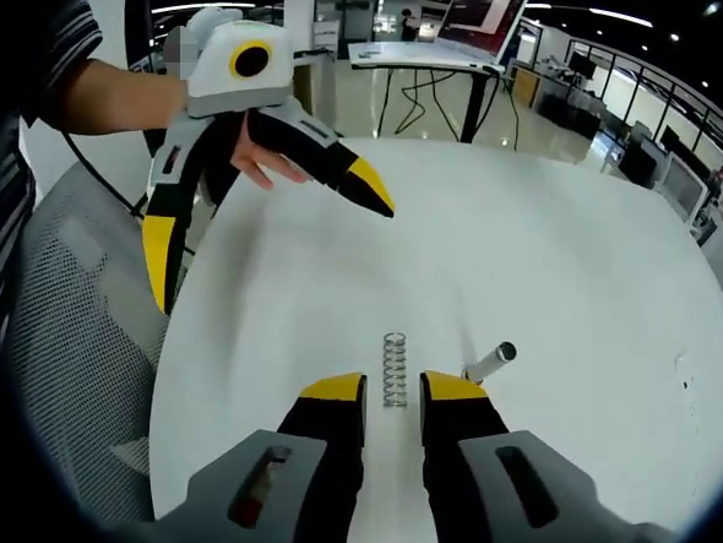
Question: What's the distance from my viewpoint to the point at (300, 374)?
Answer: 7 inches

Question: What depth does the camera see the point at (505, 259) at?
Answer: 9 inches

Question: Say whether the point at (370, 178) is located less than 4 inches from the camera that shot this.
Answer: No

Question: What is the depth value of the point at (354, 396)?
Answer: 4 inches

Question: Given the point at (398, 298) and the point at (532, 159), return the one farther from the camera.
Answer: The point at (532, 159)

Question: how far is it the point at (378, 153) to the point at (300, 374)
Answer: 12 inches

Question: What's the range from the camera to the point at (378, 153)?
Answer: 14 inches

